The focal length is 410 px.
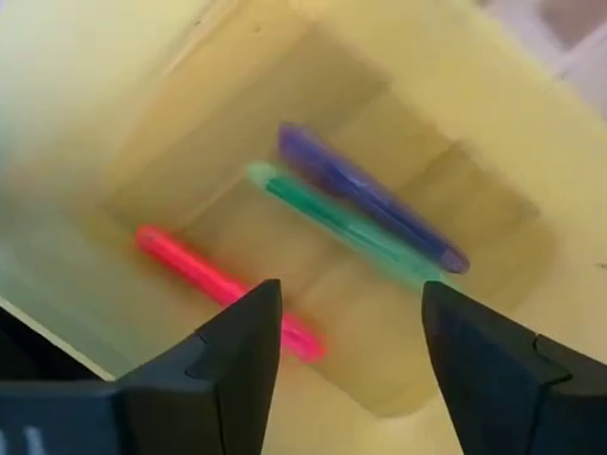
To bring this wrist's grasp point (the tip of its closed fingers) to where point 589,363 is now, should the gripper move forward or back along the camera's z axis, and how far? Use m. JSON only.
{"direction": "back", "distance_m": 0.046}

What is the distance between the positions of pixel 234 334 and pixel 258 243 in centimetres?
9.7

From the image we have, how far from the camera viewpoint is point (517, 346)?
0.068 meters

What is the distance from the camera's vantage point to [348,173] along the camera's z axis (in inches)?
6.28

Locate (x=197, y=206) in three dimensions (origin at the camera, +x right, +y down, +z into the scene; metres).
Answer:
(-0.042, -0.008, 0.168)

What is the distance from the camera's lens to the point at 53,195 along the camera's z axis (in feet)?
0.548

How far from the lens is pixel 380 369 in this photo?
17.8cm

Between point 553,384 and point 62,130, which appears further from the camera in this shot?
point 62,130

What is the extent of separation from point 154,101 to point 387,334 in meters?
0.134

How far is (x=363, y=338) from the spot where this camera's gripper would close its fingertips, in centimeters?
7.3

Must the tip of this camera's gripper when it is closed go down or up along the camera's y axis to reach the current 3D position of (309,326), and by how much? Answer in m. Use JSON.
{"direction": "down", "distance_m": 0.022}

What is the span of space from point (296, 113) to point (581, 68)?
4.35 inches

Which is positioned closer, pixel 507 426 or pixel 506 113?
pixel 507 426

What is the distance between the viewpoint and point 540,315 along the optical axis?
0.170 metres

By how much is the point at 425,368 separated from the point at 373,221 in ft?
0.229

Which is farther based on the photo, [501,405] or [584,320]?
[584,320]

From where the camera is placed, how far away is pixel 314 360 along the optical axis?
178mm

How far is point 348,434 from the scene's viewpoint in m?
0.185

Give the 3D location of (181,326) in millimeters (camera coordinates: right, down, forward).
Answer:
(-48, 39, 162)

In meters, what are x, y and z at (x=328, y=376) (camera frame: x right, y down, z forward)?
(0.011, 0.066, 0.180)

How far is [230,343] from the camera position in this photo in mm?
69

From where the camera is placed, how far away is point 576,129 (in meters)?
0.155

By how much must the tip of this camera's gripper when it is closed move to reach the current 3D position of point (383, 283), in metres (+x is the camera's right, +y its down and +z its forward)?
(0.019, 0.003, 0.061)

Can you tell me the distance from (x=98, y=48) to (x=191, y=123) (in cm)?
4.4

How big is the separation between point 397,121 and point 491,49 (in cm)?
4.4
